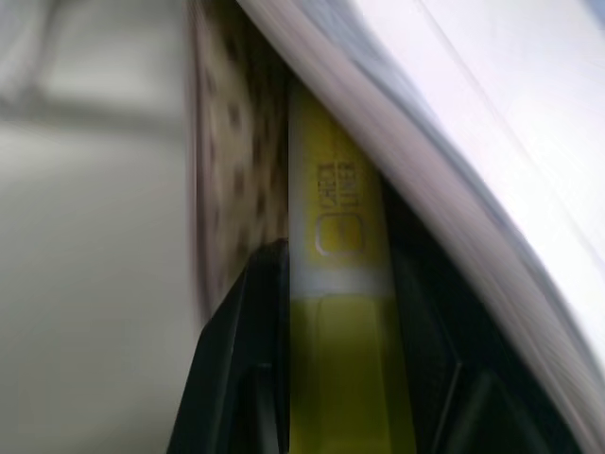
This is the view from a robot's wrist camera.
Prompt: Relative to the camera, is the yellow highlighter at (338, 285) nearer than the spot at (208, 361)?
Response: no

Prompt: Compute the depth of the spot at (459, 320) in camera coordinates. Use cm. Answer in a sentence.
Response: Its depth is about 6.1 centimeters.

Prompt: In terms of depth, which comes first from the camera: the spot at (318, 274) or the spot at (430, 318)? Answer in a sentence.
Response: It's the spot at (430, 318).

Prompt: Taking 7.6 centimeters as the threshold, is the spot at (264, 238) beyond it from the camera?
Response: yes

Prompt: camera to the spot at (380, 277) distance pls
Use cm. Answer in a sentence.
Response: The camera is 8.4 centimeters from the spot at (380, 277).

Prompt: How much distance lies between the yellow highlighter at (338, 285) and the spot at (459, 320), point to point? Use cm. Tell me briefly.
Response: ~2.9 centimeters

